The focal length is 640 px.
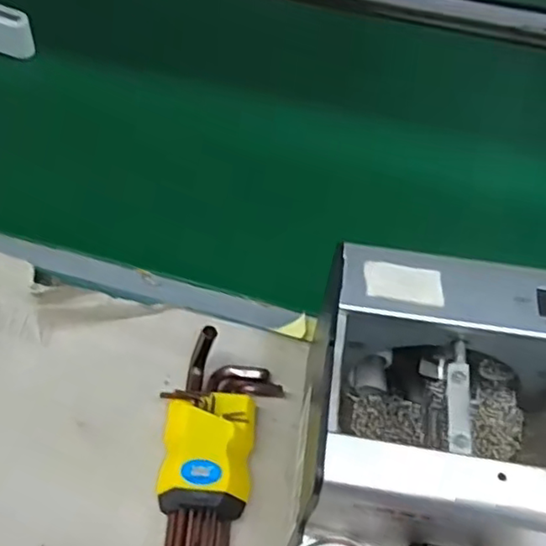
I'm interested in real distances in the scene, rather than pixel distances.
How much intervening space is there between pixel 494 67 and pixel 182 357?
1.791 ft

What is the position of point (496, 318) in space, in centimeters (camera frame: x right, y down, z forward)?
(10.0, 2.1, 29.6)

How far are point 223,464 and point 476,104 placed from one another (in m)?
0.579

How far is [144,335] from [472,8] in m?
0.563

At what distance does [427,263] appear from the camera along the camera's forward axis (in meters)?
0.313

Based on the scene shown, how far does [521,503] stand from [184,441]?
19.7 cm

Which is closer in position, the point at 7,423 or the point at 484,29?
the point at 7,423

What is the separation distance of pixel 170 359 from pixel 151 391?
0.081 ft

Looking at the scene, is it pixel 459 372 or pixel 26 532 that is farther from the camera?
pixel 26 532

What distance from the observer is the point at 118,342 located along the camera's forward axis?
435 mm

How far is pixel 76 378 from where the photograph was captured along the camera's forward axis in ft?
1.418

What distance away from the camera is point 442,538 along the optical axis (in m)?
0.300

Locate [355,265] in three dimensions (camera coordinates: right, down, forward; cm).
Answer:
(3.9, -0.3, 30.5)

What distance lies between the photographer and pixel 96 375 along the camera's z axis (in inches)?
16.95

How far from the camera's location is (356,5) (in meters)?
0.746

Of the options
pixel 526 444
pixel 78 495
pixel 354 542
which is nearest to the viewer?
pixel 354 542

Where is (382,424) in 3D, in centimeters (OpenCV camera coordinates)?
(6.1, 8.5, 35.9)

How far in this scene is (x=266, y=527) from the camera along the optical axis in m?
0.379

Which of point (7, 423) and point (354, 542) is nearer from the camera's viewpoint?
point (354, 542)

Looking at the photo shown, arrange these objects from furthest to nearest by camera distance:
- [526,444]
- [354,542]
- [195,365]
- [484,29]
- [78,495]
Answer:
[484,29]
[195,365]
[78,495]
[526,444]
[354,542]

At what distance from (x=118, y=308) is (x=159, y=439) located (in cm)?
9.5

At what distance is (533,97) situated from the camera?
2.536 ft

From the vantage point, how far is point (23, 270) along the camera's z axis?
0.451m
